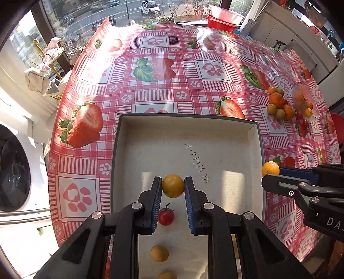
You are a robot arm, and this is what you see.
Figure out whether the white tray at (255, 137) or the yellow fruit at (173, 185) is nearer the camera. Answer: The yellow fruit
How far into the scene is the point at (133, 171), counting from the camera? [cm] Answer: About 18.1 cm
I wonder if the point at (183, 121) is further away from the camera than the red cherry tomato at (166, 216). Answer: Yes
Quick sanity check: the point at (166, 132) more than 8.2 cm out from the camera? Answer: Yes
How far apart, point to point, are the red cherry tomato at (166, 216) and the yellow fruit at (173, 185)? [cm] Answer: About 6.8 cm
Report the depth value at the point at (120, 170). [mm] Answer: About 173 mm
